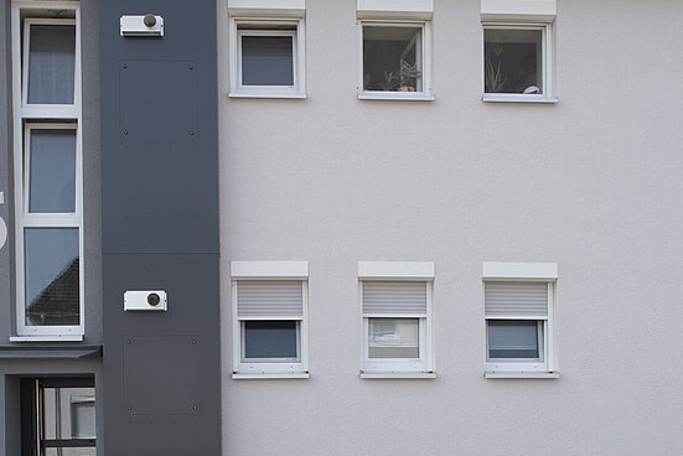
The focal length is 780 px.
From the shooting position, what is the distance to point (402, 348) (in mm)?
8178

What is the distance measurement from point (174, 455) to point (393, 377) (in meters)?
2.35

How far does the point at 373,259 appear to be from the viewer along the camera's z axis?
811 cm

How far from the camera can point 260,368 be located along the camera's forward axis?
8.00 meters

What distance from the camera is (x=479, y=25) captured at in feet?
27.6

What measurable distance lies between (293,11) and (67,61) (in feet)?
8.17

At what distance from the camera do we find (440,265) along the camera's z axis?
8.12 m

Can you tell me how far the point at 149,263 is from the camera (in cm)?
786

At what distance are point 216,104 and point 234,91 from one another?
304 mm

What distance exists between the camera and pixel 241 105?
8.23 meters

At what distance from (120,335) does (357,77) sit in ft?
11.8

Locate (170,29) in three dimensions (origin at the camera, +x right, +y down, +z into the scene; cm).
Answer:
(-174, -201, 812)

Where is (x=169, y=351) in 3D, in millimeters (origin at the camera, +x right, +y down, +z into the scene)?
(-1731, 1244, 7783)

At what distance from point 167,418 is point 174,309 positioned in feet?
3.59

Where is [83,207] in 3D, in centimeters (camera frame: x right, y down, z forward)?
(-268, -20, 818)

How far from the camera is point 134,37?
8.10 meters

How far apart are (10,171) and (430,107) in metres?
4.41

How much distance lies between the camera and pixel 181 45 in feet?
26.6
